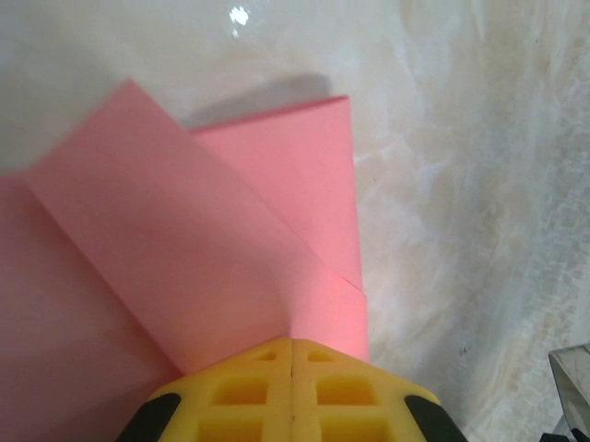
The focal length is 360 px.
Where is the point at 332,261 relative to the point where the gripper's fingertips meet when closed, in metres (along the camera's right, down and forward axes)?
(0.011, -0.024, 0.005)

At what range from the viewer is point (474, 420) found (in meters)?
0.214

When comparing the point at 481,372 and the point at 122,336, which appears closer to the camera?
the point at 122,336

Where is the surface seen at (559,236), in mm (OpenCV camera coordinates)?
(205, 9, 273)

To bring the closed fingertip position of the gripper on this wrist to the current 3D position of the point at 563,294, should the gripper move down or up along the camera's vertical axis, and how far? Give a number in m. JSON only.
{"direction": "down", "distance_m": 0.029}

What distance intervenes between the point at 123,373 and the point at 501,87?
0.576 feet

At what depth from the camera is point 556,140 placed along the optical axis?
223 millimetres

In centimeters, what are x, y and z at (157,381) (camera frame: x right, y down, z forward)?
(-2.7, 3.2, 7.3)

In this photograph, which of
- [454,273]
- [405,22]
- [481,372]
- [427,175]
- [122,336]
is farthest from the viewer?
[481,372]

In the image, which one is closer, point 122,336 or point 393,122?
point 122,336

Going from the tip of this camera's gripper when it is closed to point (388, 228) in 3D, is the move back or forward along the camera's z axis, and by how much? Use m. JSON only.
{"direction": "forward", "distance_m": 0.024}

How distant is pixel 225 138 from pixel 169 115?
1.2 cm

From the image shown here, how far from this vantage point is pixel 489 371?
0.712 ft

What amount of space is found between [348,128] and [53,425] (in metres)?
0.087

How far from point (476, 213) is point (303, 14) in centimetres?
12.2

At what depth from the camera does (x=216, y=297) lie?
77mm

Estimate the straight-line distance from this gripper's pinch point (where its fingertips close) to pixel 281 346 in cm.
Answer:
1.1

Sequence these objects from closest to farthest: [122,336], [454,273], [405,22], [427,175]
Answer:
[122,336], [405,22], [427,175], [454,273]

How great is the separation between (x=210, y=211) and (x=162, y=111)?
2.0 centimetres

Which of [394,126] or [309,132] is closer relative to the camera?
[309,132]

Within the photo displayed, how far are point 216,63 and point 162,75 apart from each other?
0.44 inches

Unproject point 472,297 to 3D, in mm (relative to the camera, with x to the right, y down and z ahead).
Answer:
(90, 36, 176)

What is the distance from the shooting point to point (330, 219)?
0.095 m

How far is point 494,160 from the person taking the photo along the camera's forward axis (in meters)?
0.165

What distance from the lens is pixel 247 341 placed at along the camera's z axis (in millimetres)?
84

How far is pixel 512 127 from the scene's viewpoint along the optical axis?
17.2cm

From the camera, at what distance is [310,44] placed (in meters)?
0.083
